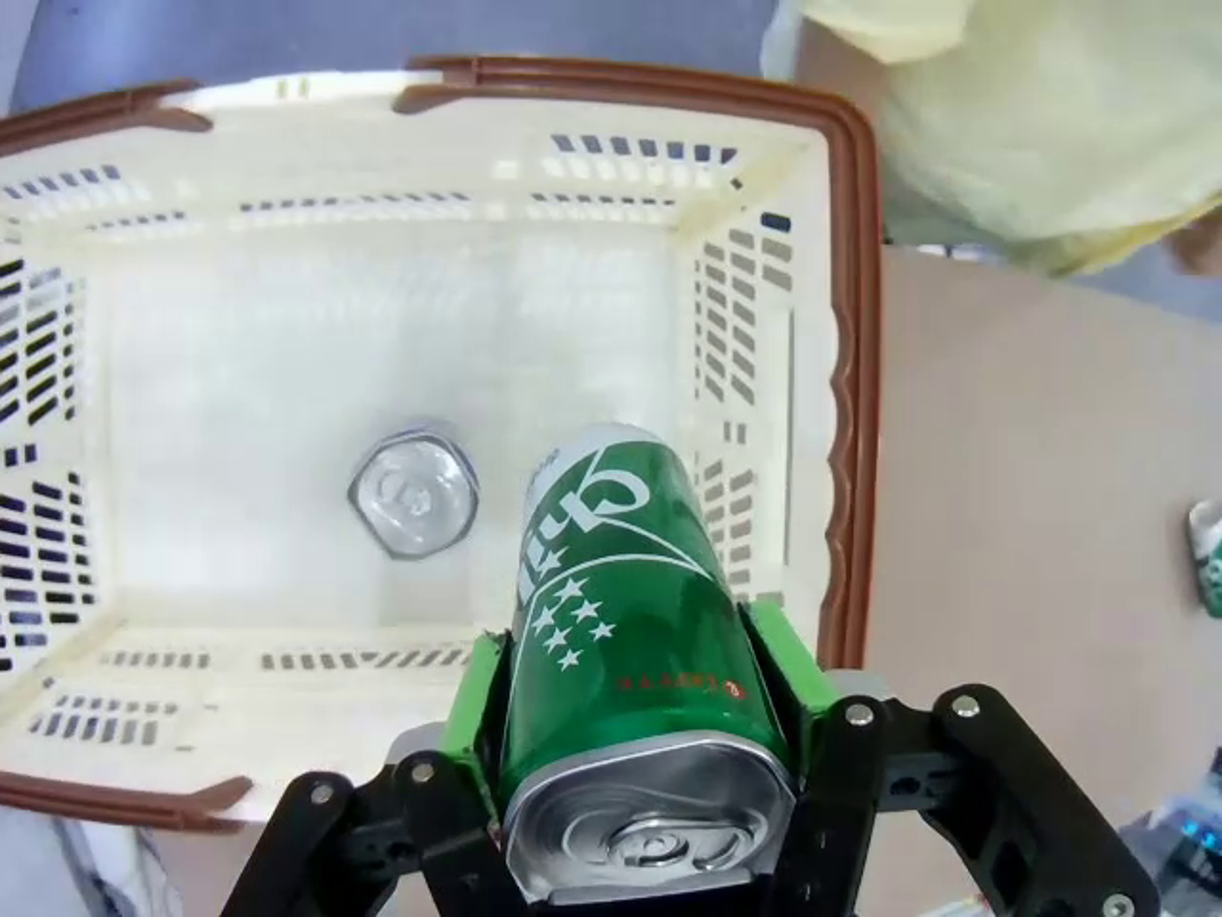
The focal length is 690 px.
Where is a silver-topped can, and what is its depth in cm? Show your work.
Location: (411, 493)
Edge pixels: (382, 441), (451, 544)
Size in the image = √((451 - 382)² + (544 - 441)²) = 124 px
True size ≈ 7.2 cm
Distance from the camera = focal length × true size / size in the image = 690 × 7.2 / 124 = 40.1 cm
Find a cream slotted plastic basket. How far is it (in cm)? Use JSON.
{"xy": [850, 383], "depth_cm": 22.1}
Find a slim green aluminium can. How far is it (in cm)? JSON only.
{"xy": [623, 595], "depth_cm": 13.3}
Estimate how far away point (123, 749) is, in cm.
21.9
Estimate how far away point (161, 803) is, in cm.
18.9
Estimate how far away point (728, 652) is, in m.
0.121
